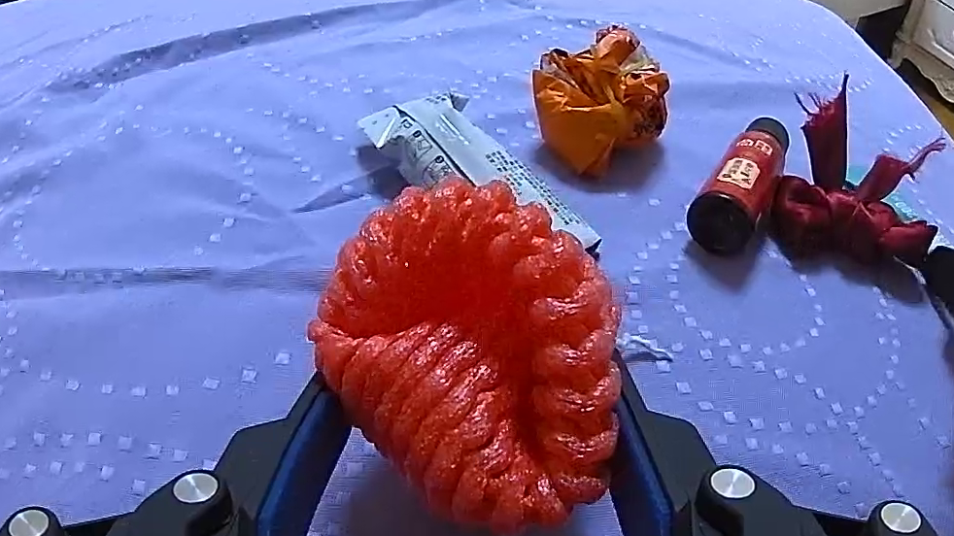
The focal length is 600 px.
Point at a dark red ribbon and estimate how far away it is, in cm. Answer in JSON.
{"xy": [818, 214], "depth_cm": 17.9}
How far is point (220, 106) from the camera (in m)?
0.236
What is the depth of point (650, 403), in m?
0.146
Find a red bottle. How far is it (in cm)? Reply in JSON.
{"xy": [732, 205], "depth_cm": 17.1}
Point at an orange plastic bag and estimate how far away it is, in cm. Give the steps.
Location: (596, 99)
Opposite edges: (570, 54), (630, 146)
Apparent span = √((630 − 570)² + (146 − 54)²) = 110 px
Real span ≈ 4.0 cm
Depth = focal length × real span / apparent span = 600 × 4.0 / 110 = 21.8 cm
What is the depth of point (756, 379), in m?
0.150
